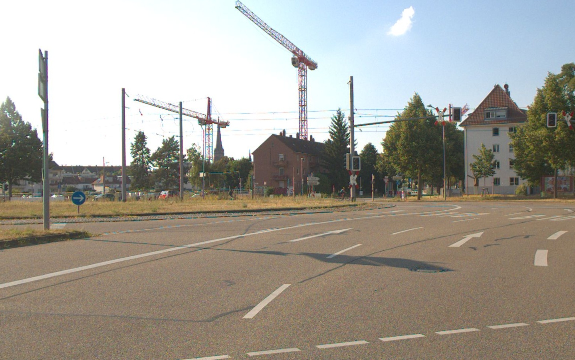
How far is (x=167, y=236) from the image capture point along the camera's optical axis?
19.1m

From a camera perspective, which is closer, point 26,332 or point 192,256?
point 26,332

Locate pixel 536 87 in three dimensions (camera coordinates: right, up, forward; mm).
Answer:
(23715, 8390, 60425)

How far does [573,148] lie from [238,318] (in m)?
57.4

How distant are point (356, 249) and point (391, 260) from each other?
2119 mm

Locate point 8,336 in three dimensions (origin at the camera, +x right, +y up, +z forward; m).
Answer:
(-2.80, -1.50, 6.62)

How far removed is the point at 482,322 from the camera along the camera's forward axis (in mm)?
7165

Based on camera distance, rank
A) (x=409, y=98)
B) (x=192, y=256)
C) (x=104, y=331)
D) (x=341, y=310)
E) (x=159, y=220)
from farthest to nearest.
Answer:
(x=409, y=98)
(x=159, y=220)
(x=192, y=256)
(x=341, y=310)
(x=104, y=331)

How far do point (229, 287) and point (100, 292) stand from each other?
1.84 metres

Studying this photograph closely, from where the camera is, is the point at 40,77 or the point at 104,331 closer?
the point at 104,331

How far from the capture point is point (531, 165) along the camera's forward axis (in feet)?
203

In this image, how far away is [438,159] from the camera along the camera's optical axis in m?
74.1

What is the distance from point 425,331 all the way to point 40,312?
4.58 meters

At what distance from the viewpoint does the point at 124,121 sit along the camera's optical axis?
50.7 meters

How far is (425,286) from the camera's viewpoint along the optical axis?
31.8 ft

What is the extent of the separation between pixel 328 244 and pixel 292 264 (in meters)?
4.05

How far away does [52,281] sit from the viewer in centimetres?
1060

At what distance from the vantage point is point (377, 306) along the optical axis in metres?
8.19

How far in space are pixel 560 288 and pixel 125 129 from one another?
147 ft

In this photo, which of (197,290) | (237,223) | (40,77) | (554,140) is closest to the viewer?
(197,290)

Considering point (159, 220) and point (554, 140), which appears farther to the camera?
point (554, 140)

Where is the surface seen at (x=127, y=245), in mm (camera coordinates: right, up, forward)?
(-4015, -1573, 16412)

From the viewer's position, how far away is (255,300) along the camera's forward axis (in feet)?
28.3
